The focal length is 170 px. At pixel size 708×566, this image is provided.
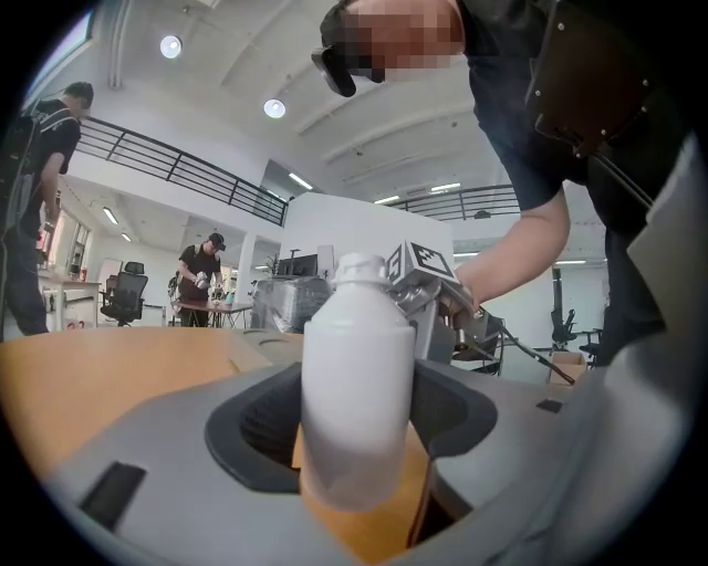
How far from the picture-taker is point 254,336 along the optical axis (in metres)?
0.432

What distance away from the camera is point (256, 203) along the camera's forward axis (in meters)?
5.384

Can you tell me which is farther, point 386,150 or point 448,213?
point 386,150

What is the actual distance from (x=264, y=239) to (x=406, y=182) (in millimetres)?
7874

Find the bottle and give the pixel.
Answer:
[357,387]

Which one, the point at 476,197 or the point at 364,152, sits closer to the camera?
the point at 476,197

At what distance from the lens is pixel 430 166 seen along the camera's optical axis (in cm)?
692.8

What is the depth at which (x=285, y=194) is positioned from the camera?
7913 millimetres

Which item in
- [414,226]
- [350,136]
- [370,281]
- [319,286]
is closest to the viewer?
[370,281]

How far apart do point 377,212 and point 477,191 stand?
4.145 metres

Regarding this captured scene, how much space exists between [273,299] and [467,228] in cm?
553.4

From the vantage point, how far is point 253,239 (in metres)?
5.215

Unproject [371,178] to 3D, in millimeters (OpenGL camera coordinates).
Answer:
(1008, 5616, -8464)

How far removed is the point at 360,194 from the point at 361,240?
737.8cm

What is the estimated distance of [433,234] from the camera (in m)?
3.114

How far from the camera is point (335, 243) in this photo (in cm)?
442.5

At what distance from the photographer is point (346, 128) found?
5593 mm

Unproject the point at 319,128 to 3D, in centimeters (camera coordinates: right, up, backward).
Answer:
(-144.5, 642.1, -561.5)
